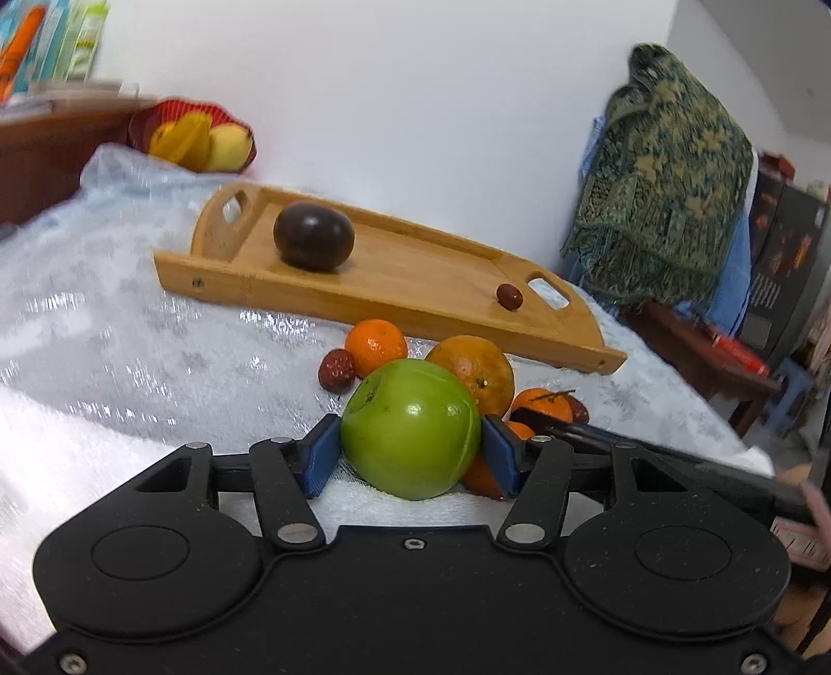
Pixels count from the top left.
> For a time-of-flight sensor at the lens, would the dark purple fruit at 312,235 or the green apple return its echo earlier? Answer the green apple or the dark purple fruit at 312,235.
The green apple.
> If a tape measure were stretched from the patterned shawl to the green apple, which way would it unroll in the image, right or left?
Left.
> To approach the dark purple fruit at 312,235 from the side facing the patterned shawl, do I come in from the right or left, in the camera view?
Right.
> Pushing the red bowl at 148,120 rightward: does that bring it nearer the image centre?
Yes.
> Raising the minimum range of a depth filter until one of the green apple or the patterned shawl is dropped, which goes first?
The green apple.
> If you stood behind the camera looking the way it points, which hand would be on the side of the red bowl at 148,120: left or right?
Left.
